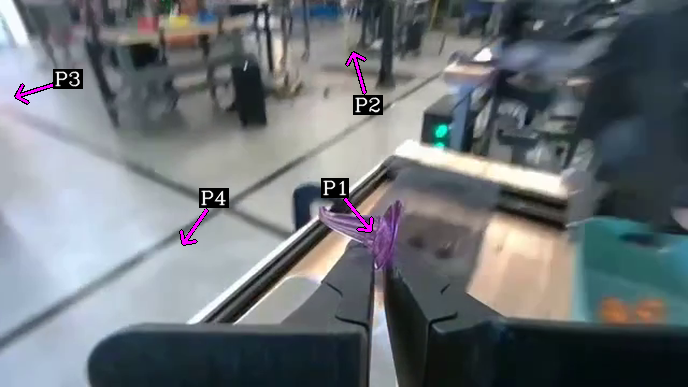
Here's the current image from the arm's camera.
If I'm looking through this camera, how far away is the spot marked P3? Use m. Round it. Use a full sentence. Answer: The spot marked P3 sits 4.0m from the camera.
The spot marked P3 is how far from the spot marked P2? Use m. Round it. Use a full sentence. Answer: The distance separating the spot marked P2 and the spot marked P3 is roughly 4.4m.
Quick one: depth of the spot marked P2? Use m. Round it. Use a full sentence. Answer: The distance from the camera to the spot marked P2 is 5.6m.
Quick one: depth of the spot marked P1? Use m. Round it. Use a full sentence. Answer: The range from the camera to the spot marked P1 is 0.1m.
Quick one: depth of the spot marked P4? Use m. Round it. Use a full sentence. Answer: Relative to the camera, the spot marked P4 sits at a depth of 1.9m.
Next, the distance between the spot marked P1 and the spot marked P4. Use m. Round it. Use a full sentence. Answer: The distance of the spot marked P1 from the spot marked P4 is about 2.0m.
